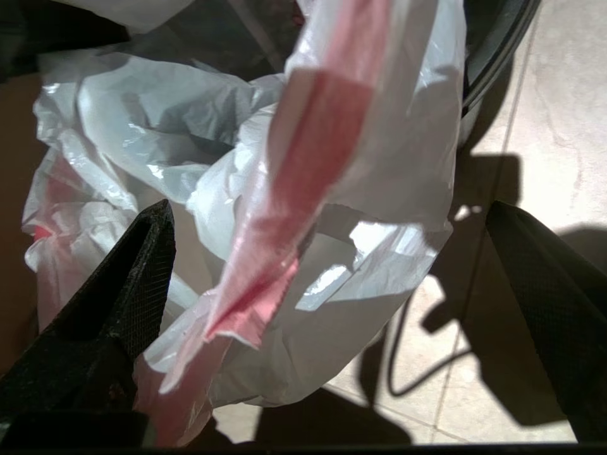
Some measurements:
1. Looking at this photo, is the spot at pixel 483,248 farther from the camera than the spot at pixel 23,100? Reply YES or NO.
NO
2. What is the depth value of the spot at pixel 332,394? Roughly is fine.
18 in
3. In three-dimensional space, how far apart are the spot at pixel 483,248 and the spot at pixel 23,126? Roughly is fine.
23 in
4. What distance is the spot at pixel 23,126 from the camera at? Roughly is fine.
21 in
5. I want to know how far the spot at pixel 332,394 is from the spot at pixel 16,339. Roughly is fine.
20 in
6. What's the difference between how far the spot at pixel 16,339 is and how far the spot at pixel 556,421 is from the camera? Roughly is fine.
10 in
7. Next, the distance between the spot at pixel 23,100 and the spot at pixel 556,421. Roughly is fine.
28 in
8. distance camera the spot at pixel 26,311
Roughly is fine.
24 in
